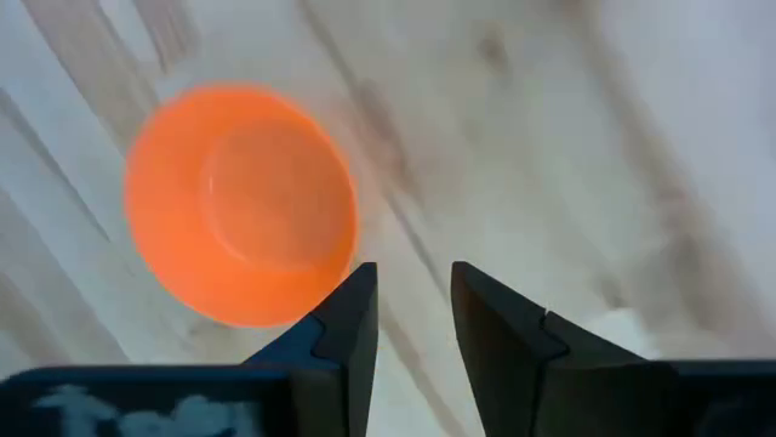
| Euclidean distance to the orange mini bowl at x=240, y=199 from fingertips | 16.0 cm. |
